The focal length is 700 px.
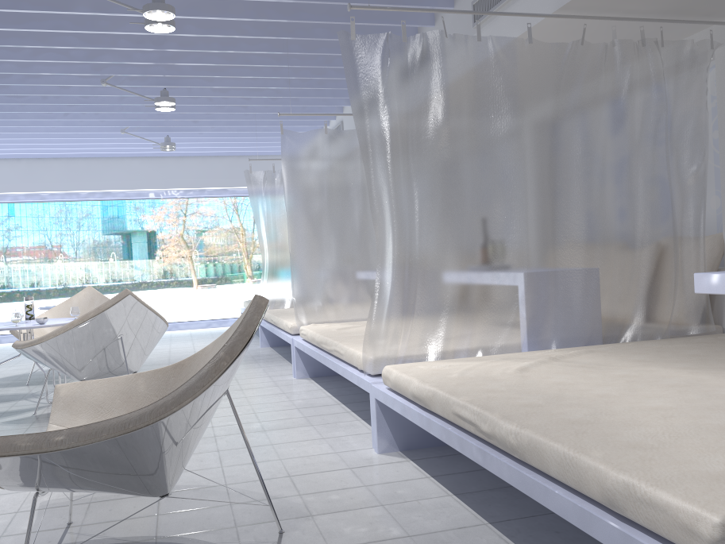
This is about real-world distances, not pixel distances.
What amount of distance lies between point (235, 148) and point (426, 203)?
275 inches

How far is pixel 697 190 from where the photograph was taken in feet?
11.7

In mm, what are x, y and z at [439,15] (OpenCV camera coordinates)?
(527, -1753, 4808)

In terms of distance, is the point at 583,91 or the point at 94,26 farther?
the point at 94,26

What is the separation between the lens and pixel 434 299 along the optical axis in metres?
3.21

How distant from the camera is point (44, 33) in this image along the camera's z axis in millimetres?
4904

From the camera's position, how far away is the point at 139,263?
11.5 meters

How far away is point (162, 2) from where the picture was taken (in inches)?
150

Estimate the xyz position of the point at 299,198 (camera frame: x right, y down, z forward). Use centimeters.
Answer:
(-47, -55, 526)

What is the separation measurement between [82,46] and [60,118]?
2500mm

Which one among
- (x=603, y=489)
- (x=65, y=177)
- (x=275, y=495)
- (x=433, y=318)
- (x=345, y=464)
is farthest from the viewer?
(x=65, y=177)

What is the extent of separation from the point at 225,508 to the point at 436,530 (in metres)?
0.78

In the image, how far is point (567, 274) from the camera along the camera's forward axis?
3.42 meters

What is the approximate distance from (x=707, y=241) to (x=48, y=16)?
4263 millimetres

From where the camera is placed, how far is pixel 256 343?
7794 millimetres

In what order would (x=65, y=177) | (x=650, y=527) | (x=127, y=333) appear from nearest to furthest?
(x=650, y=527), (x=127, y=333), (x=65, y=177)

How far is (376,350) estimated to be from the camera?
3.17 metres

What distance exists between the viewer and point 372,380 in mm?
3226

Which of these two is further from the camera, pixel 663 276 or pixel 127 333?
pixel 127 333

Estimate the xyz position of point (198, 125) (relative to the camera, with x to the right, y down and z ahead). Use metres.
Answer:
(-1.83, -1.64, 7.90)

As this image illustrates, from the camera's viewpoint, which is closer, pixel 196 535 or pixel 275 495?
pixel 196 535

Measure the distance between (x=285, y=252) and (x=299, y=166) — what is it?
7.62 ft

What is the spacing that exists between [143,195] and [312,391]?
622 cm
